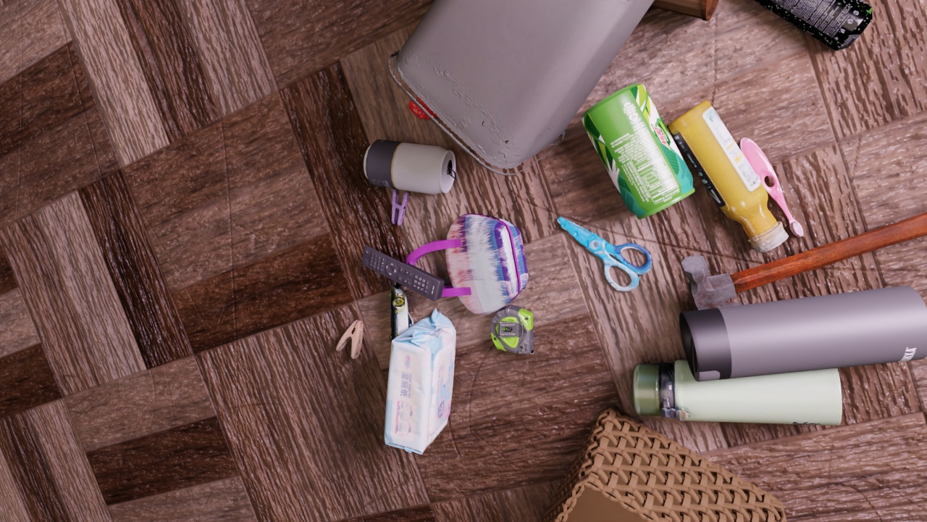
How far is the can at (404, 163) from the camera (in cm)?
90.1
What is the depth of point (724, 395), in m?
0.767
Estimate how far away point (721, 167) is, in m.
0.752
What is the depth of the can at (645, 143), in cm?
79.3
